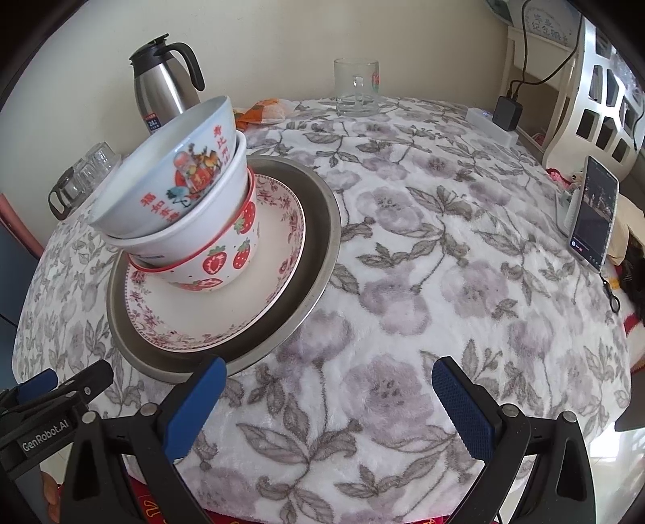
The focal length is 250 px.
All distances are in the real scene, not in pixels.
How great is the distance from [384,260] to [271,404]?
0.162 metres

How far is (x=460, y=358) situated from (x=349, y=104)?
440mm

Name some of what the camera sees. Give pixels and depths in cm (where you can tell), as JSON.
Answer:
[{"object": "flask", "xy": [165, 89]}, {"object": "glass mug", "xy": [357, 87]}, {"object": "steel tray", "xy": [323, 226], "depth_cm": 18.2}, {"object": "floral plate", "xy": [278, 278]}]

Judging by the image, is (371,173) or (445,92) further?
(445,92)

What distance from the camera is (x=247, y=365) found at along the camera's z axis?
0.439 ft

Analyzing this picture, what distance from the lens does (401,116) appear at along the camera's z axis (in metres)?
0.381

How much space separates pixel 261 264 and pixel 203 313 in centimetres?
6.4

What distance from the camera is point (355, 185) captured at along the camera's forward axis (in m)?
0.283

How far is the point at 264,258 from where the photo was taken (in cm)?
20.7

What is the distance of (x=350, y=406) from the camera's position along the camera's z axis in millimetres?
170

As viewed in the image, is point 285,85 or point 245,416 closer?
point 245,416

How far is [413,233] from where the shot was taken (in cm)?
24.2

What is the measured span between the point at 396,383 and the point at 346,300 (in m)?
0.082

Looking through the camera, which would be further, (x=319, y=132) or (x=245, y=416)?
(x=319, y=132)

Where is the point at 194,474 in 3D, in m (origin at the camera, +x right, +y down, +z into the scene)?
(-0.114, 0.164, 0.143)

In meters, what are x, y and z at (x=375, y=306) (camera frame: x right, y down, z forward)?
(0.041, 0.019, 0.207)

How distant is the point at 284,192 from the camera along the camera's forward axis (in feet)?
0.679

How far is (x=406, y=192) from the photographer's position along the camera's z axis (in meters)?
0.272
